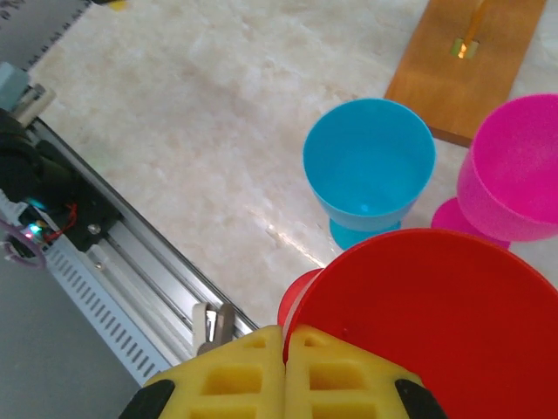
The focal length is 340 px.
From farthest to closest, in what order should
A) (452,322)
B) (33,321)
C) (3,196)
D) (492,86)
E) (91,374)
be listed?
(3,196)
(33,321)
(91,374)
(492,86)
(452,322)

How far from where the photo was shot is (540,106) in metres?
0.21

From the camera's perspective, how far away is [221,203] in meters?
0.42

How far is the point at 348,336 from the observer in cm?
13.0

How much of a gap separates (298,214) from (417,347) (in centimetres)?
27.2

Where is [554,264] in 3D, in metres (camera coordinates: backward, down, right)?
(-0.321, 0.048, 0.260)

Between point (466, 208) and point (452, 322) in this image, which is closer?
point (452, 322)

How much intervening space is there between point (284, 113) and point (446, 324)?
0.36 m

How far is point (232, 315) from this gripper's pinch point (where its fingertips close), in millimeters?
290

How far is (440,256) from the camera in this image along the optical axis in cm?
10.9

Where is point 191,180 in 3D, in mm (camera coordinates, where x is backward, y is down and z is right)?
(-440, -42, -113)

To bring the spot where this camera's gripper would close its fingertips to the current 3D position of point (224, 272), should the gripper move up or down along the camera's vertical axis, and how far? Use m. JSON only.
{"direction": "down", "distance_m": 0.033}

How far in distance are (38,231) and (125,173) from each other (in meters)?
0.14

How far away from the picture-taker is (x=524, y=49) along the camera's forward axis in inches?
14.40

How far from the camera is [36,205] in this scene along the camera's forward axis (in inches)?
17.09

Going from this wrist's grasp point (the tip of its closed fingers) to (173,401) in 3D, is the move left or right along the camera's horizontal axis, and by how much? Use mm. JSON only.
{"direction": "left", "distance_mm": 19}

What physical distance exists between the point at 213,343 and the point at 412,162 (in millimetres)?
259

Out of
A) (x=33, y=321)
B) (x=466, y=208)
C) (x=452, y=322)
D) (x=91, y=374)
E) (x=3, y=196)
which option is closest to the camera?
(x=452, y=322)

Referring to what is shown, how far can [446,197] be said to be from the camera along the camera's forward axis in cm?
36.1

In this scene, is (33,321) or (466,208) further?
(33,321)

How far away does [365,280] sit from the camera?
4.70 inches

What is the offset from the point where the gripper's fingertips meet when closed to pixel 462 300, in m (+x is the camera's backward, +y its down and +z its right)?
(-0.023, -0.005, 0.062)

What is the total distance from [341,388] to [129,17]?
656 mm

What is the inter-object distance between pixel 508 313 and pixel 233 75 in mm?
449

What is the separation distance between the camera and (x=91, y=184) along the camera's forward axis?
46.9 cm

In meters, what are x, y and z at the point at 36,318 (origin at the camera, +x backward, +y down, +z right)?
(-0.439, 0.136, -0.315)

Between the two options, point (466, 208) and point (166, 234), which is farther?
point (166, 234)
